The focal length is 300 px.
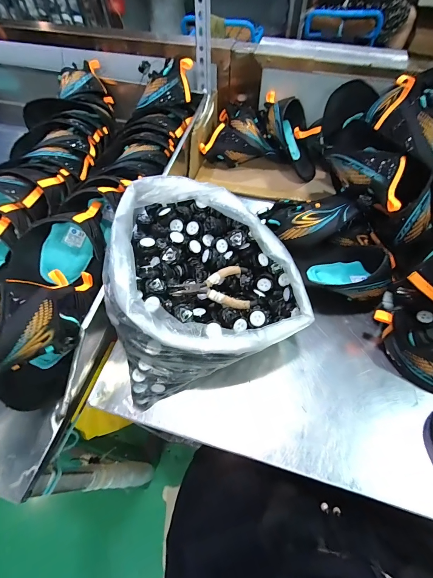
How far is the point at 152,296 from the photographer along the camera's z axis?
0.371m

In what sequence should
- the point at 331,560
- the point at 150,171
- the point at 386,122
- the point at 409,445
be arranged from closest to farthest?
the point at 331,560 → the point at 409,445 → the point at 386,122 → the point at 150,171

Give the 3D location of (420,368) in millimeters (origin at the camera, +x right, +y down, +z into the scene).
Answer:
(292, 113, 426)

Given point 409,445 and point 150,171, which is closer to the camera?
point 409,445

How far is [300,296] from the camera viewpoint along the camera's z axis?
0.404 metres

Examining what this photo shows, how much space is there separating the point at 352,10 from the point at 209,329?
204.5 cm

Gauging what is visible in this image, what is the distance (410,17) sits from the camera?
1667mm

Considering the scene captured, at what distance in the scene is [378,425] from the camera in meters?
0.423

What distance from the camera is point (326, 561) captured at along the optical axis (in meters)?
0.310

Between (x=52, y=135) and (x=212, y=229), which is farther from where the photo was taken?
(x=52, y=135)

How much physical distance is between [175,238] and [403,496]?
0.455 m

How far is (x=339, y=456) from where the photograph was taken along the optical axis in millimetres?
407

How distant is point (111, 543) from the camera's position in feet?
3.163

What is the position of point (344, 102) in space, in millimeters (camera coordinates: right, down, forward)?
(264, -383, 613)

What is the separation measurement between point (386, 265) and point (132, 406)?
0.438 metres

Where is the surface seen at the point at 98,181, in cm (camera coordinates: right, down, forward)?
(-20.1, -18.3, 50.6)

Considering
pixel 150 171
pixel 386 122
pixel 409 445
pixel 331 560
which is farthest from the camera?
pixel 150 171

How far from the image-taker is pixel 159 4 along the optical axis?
6.927 ft

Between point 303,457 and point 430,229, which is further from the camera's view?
point 430,229

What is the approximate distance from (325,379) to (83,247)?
1.483ft

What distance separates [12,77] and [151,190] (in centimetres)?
92.8

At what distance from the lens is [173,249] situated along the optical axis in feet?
1.389

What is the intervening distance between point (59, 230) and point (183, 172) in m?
0.312
